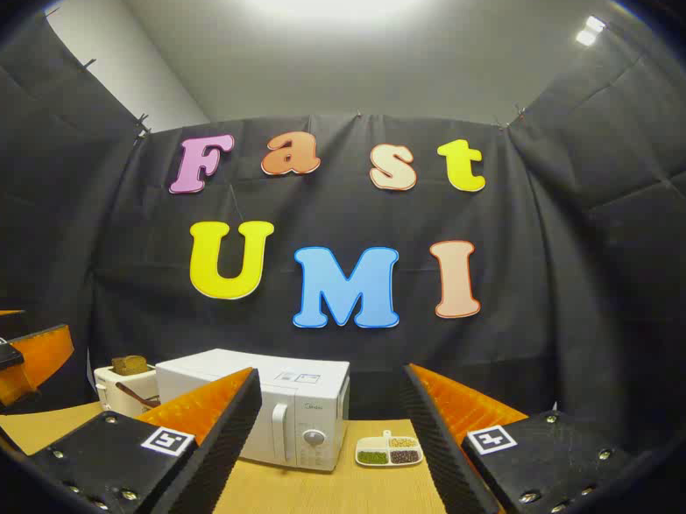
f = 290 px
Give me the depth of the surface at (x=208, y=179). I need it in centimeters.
Approximately 104.7 cm.
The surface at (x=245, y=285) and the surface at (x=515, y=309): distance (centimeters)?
Approximately 93.7 cm.
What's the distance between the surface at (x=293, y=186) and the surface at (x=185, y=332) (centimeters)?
Approximately 74.0 cm.
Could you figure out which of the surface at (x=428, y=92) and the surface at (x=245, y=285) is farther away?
The surface at (x=428, y=92).
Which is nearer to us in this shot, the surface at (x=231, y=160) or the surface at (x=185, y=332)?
The surface at (x=185, y=332).
